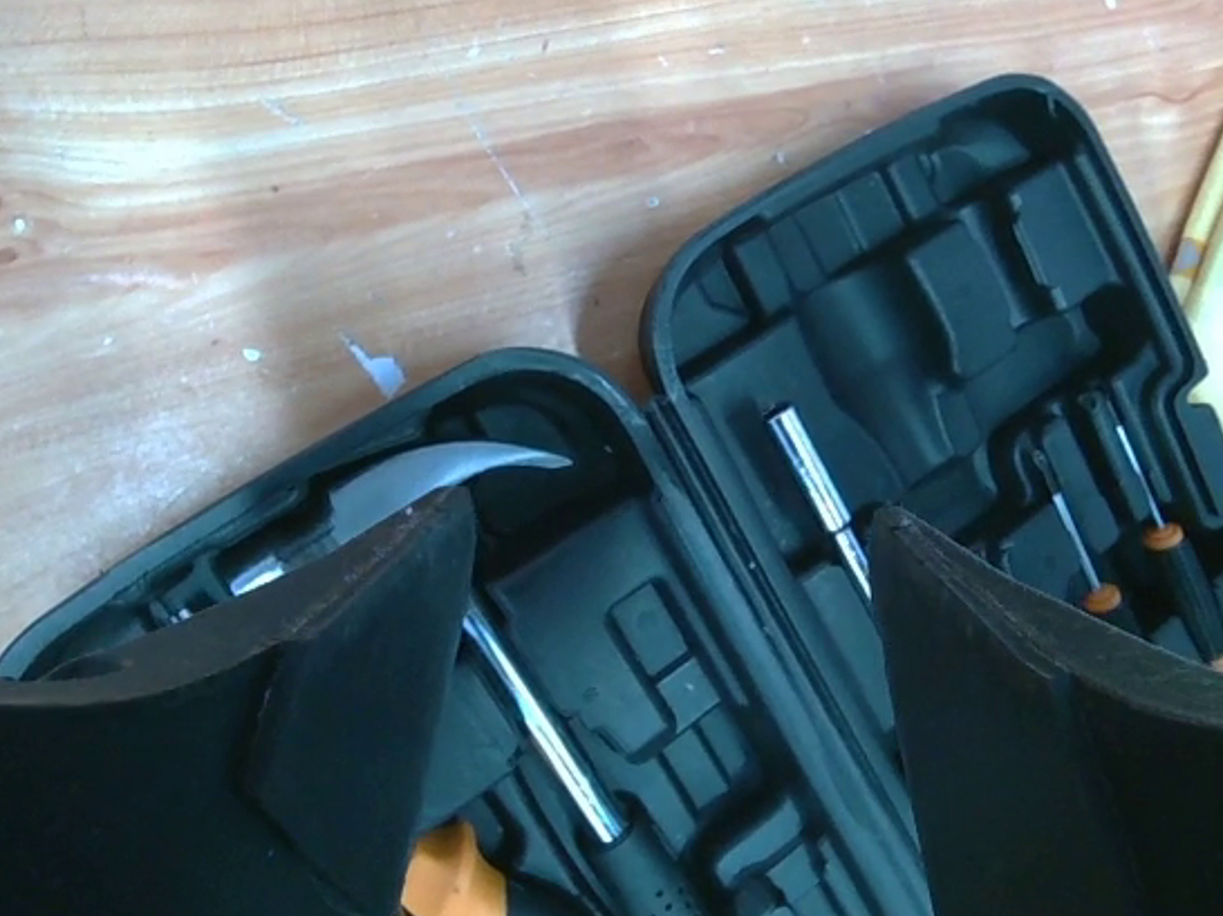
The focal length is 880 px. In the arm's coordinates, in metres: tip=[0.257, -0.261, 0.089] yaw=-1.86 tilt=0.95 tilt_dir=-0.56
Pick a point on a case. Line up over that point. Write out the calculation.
Case: at (950, 292)
Going straight down, the gripper lands at: (591, 497)
Gap right in the image ≈ 0.096 m
Gap up in the image ≈ 0.053 m
Image right, in the arm's axes = (cos(yaw), sin(yaw)) = (cos(-1.86), sin(-1.86)) = (-0.285, -0.958)
Image up, in the arm's axes = (-sin(yaw), cos(yaw)) = (0.958, -0.285)
Move = gap right × image right + gap up × image up = 0.096 × (-0.285, -0.958) + 0.053 × (0.958, -0.285) = (0.023, -0.107) m
New position = tip + move = (0.257, -0.261) + (0.023, -0.107) = (0.280, -0.368) m
Distance to move = √(0.023² + (-0.107)²) = 0.109 m
Already lined up (within 0.02 m)? 0.109 ≥ 0.02, so no
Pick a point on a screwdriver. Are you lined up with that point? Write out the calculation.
Screwdriver: at (1163, 538)
Going straight down, the gripper lands at: (591, 497)
Gap right in the image ≈ 0.175 m
Gap up in the image ≈ -0.014 m
Image right, in the arm's axes = (cos(yaw), sin(yaw)) = (cos(-1.86), sin(-1.86)) = (-0.285, -0.958)
Image up, in the arm's axes = (-sin(yaw), cos(yaw)) = (0.958, -0.285)
Move = gap right × image right + gap up × image up = 0.175 × (-0.285, -0.958) + (-0.014) × (0.958, -0.285) = (-0.063, -0.164) m
New position = tip + move = (0.257, -0.261) + (-0.063, -0.164) = (0.194, -0.425) m
Distance to move = √((-0.063)² + (-0.164)²) = 0.176 m
Lined up (within 0.02 m)? 0.176 ≥ 0.02, so no
